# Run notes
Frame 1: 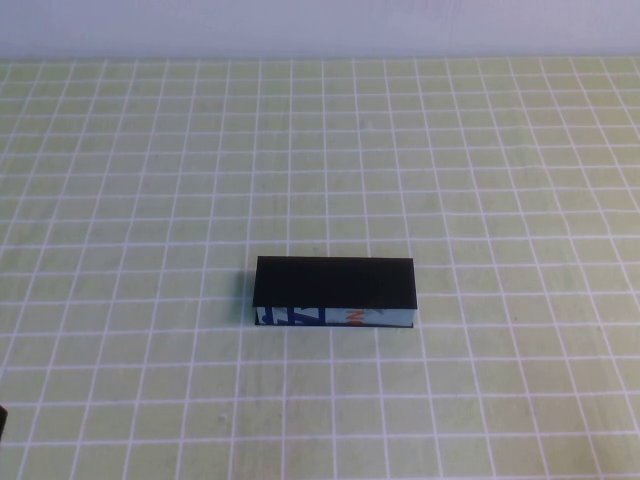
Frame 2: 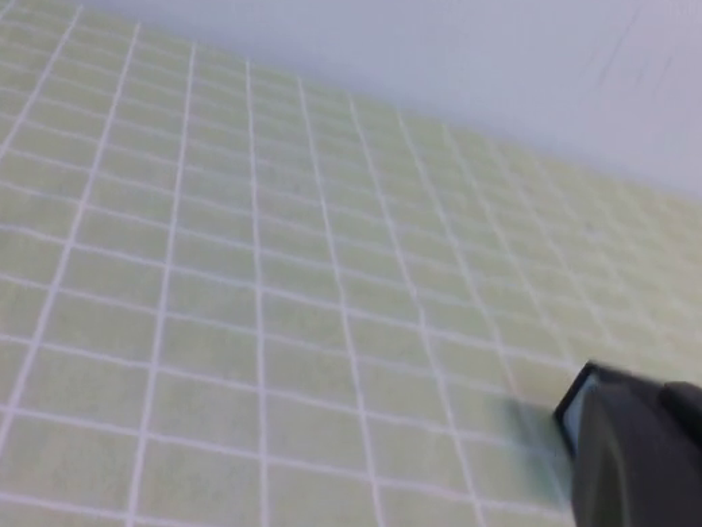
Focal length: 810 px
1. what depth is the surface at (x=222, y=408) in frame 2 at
The camera is 13.9 inches from the surface at (x=222, y=408) in frame 2.
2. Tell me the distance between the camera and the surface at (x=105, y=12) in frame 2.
29.0 inches.
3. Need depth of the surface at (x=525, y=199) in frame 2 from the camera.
Depth: 27.8 inches.
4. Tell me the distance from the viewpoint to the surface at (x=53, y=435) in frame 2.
The camera is 12.1 inches from the surface at (x=53, y=435) in frame 2.
